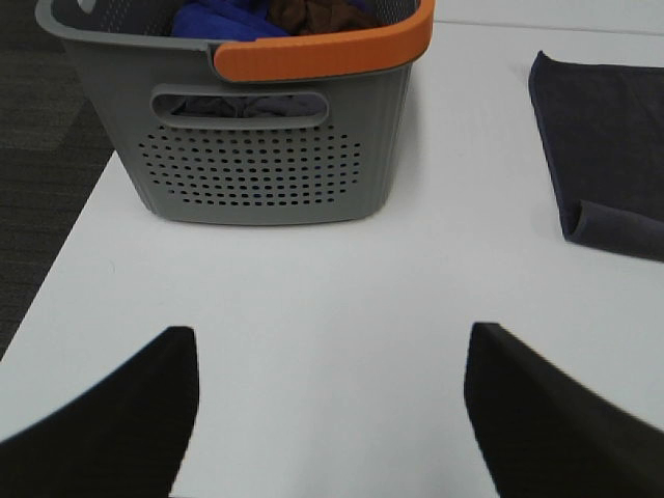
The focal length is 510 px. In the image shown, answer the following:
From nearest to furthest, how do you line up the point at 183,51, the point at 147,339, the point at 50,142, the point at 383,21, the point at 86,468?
1. the point at 86,468
2. the point at 183,51
3. the point at 147,339
4. the point at 383,21
5. the point at 50,142

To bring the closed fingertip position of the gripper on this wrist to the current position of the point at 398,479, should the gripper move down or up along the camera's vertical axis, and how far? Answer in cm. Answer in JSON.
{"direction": "down", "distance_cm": 13.4}

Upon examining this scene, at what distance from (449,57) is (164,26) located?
13.32 inches

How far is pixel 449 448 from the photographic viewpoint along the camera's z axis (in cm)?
35.0

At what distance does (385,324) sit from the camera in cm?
40.8

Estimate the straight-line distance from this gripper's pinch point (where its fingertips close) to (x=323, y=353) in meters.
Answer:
0.28

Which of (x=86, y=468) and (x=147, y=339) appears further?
(x=147, y=339)

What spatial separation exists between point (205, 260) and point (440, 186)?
0.769 feet

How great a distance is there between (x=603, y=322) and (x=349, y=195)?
22.7cm

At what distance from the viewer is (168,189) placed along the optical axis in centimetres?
43.0

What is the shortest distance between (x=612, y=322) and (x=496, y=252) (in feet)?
0.34

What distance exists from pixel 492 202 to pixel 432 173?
65 mm

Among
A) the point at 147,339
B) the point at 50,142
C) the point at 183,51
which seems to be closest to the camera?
the point at 183,51

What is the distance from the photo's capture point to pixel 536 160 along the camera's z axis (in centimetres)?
52.5

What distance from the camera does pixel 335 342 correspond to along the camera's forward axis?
399mm

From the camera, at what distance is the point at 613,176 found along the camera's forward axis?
508mm

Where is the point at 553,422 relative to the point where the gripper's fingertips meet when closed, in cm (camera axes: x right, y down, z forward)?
(3.5, -0.1, -4.0)

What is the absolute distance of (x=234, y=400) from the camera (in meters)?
0.37

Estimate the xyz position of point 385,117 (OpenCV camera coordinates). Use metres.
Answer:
(0.041, -0.080, 0.377)

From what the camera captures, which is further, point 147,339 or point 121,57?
point 147,339

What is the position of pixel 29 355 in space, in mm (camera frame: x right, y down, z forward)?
(-229, 98, 394)

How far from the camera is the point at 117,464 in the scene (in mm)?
78

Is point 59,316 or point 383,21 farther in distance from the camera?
point 383,21

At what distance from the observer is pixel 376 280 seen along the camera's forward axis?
0.43 metres

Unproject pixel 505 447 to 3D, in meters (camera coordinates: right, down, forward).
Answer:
(0.034, 0.043, 0.100)

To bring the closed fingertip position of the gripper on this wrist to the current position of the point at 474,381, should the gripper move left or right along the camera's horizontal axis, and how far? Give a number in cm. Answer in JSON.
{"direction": "right", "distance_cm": 3.2}

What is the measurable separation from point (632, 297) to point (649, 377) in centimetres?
6.9
